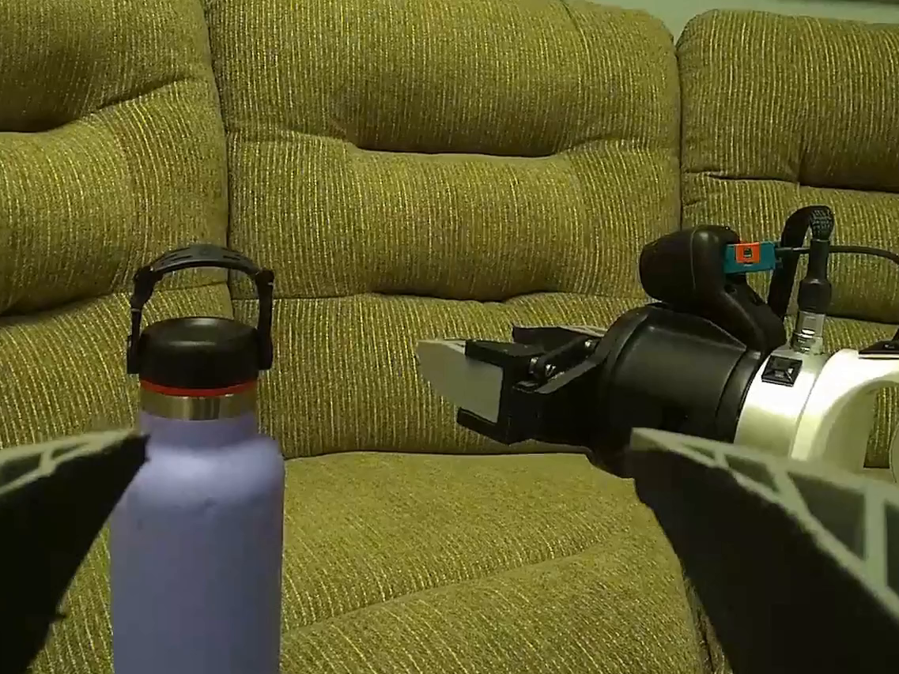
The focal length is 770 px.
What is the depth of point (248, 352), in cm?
29.6
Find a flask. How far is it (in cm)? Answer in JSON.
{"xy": [198, 512], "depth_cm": 28.6}
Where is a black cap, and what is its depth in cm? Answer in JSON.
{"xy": [184, 355], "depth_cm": 28.4}
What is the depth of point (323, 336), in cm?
96.7
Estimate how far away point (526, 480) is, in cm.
86.8
